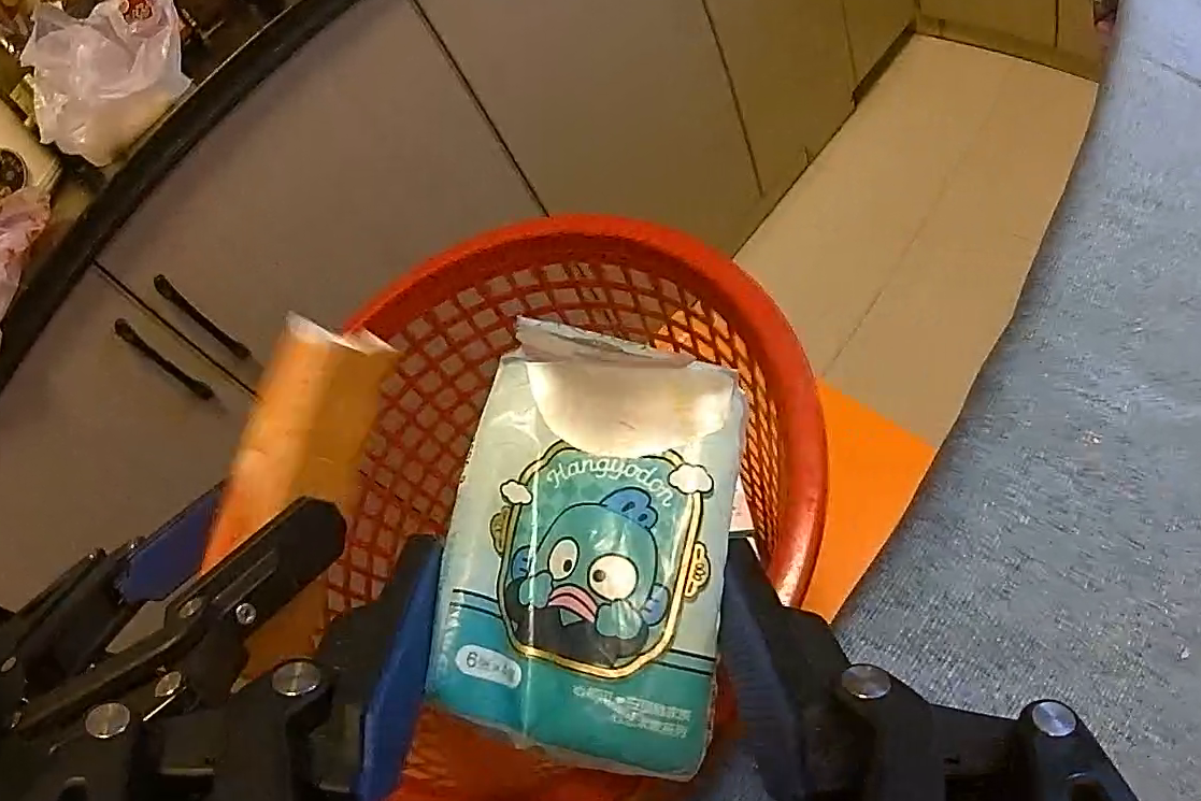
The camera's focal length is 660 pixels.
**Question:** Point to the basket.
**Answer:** x=778, y=391

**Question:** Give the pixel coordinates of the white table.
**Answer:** no white table in view

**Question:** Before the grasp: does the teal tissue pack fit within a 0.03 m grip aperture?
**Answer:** no

